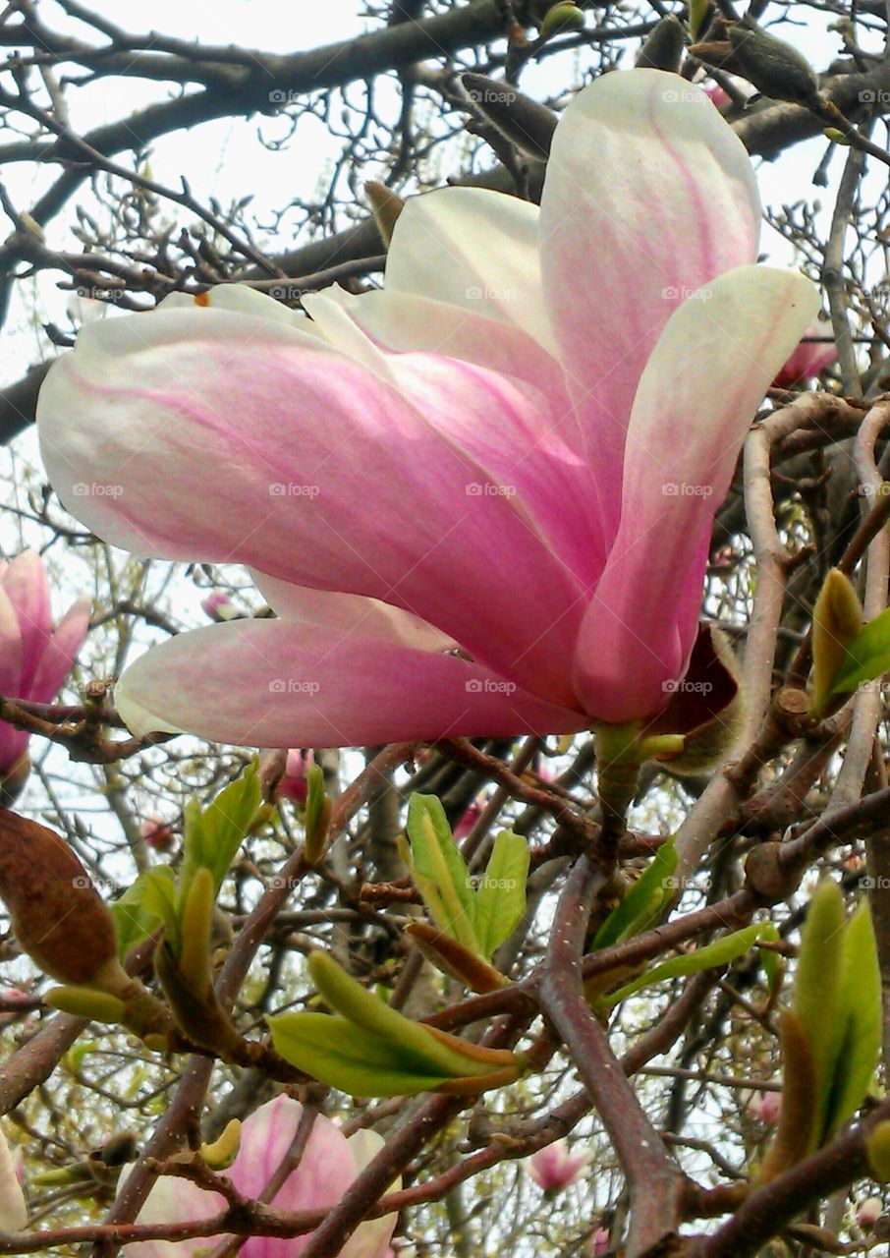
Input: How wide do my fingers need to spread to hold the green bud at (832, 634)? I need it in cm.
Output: around 0.8 cm
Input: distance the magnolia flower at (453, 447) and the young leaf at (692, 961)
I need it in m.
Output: around 0.099 m
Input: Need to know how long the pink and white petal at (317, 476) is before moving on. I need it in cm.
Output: around 10.1 cm
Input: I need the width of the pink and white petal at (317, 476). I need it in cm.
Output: around 3.9 cm
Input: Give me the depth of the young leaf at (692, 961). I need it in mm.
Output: around 340 mm
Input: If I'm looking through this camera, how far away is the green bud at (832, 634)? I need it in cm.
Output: around 34.1 cm
